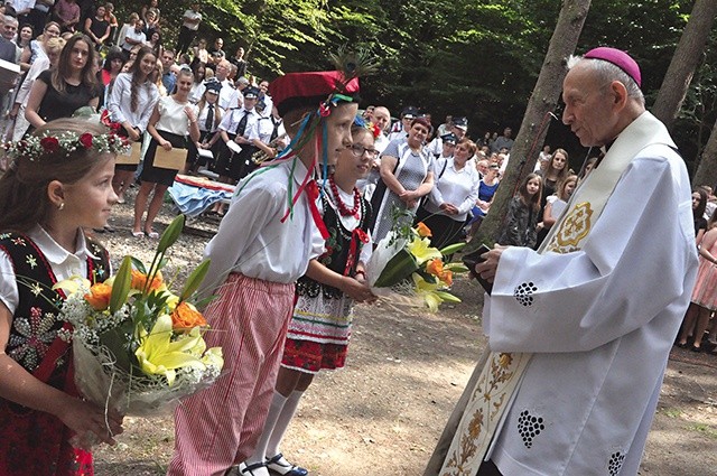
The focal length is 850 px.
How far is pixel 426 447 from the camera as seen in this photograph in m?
5.96

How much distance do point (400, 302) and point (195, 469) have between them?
134cm

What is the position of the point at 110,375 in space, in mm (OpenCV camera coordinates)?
(-685, 381, 2352)

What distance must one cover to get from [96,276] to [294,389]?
2.10 meters

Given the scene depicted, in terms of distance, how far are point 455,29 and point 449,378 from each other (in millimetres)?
23168

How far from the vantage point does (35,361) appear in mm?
2646

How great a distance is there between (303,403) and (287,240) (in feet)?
8.43

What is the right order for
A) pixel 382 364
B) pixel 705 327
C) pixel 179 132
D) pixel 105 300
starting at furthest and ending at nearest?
pixel 705 327, pixel 179 132, pixel 382 364, pixel 105 300

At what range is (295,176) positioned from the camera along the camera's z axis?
390cm

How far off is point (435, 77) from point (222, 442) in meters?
26.2

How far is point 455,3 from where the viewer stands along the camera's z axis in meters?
29.2

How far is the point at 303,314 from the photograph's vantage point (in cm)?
470

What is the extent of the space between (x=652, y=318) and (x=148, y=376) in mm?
1810

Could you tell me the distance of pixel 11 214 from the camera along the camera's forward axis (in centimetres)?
271

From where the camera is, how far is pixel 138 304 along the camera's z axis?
94.0 inches

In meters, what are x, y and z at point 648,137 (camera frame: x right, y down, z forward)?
(1.10, -0.38, 3.23)

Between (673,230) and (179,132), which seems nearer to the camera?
(673,230)

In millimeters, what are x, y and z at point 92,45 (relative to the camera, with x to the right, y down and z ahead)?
(-2737, -1982, 8758)

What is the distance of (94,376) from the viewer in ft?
7.82

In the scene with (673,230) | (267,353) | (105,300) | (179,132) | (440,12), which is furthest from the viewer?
(440,12)

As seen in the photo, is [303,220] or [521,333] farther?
[303,220]

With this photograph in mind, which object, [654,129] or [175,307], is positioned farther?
[654,129]

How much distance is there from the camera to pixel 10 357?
255cm
